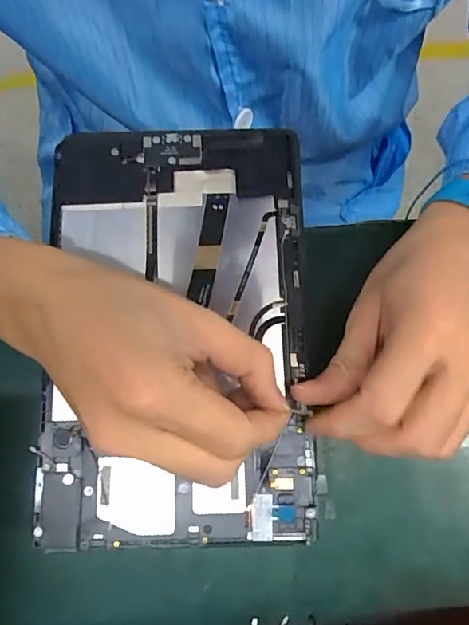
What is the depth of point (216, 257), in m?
0.271
